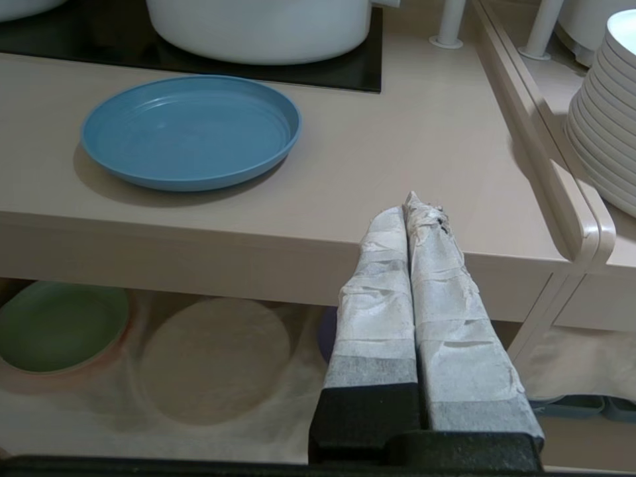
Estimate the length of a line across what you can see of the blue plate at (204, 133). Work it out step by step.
Physical size ≈ 19.1 cm
Edges: (81, 133), (299, 133)
Size in the image = 299 − 81 = 218 px
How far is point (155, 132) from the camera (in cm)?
42.4
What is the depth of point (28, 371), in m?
0.682
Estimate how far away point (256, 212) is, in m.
0.362
